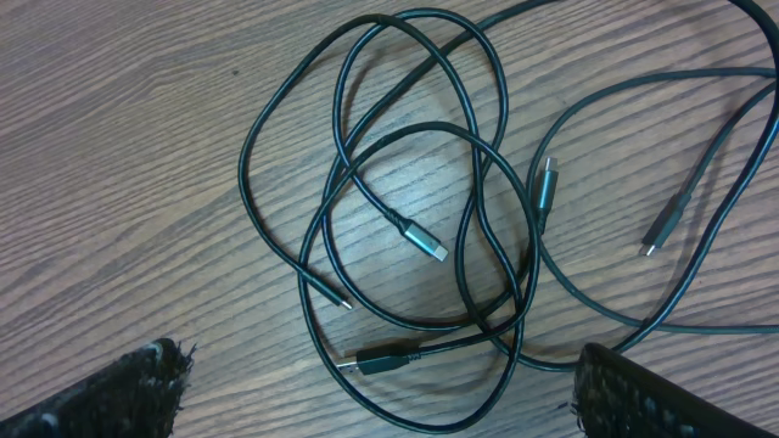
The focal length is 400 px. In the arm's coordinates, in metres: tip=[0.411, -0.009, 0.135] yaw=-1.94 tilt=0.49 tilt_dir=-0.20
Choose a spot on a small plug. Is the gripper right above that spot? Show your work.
Small plug: at (666, 220)
Where the gripper would land: (407, 287)
Offset right in the picture ≈ 0.143 m
Offset up in the picture ≈ 0.041 m
Picture right, in the arm's axes = (cos(yaw), sin(yaw)) = (cos(-1.94), sin(-1.94)) = (-0.361, -0.933)
Picture up, in the arm's axes = (-sin(yaw), cos(yaw)) = (0.933, -0.361)
Move = offset right × picture right + offset up × picture up = 0.143 × (-0.361, -0.933) + 0.041 × (0.933, -0.361) = (-0.013, -0.148) m
Target = tip + move = (0.411, -0.009) + (-0.013, -0.148) = (0.398, -0.157) m
Length of the move = √((-0.013)² + (-0.148)²) = 0.149 m
Lined up (within 0.02 m)? 0.149 ≥ 0.02, so no
